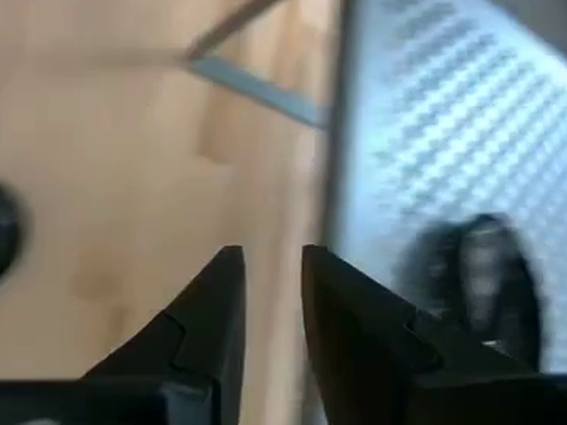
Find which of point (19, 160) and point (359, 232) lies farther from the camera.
point (19, 160)
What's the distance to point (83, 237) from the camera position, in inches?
10.5
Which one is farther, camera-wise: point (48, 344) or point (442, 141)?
point (48, 344)
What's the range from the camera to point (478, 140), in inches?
8.9
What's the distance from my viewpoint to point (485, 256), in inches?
7.7
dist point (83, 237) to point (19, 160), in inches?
2.0
